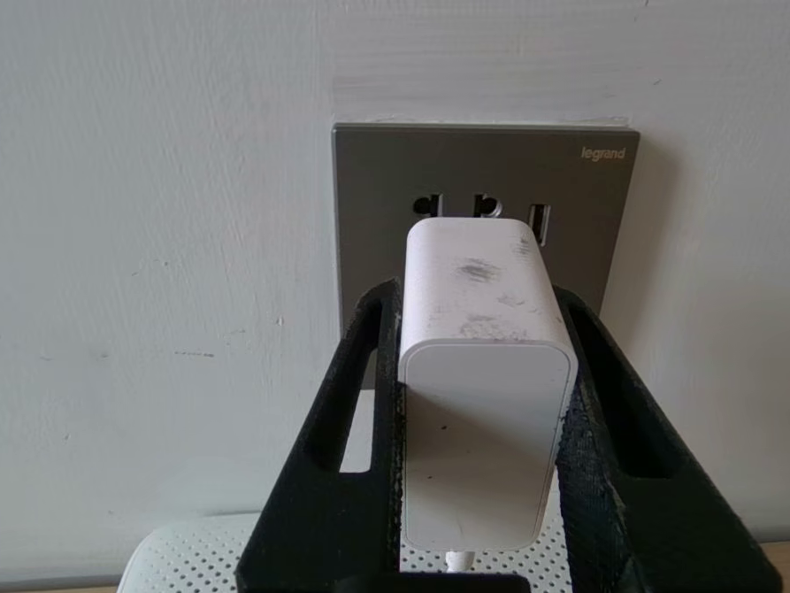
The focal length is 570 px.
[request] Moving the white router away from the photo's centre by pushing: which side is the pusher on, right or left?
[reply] right
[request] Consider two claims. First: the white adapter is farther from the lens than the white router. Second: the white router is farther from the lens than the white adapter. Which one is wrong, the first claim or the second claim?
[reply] the first claim
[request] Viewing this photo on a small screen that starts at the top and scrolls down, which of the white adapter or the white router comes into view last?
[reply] the white router
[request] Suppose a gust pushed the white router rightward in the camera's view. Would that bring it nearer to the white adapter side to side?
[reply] yes
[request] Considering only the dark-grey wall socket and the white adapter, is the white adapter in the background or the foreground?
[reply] the foreground
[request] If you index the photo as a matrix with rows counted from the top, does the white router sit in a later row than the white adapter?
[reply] yes
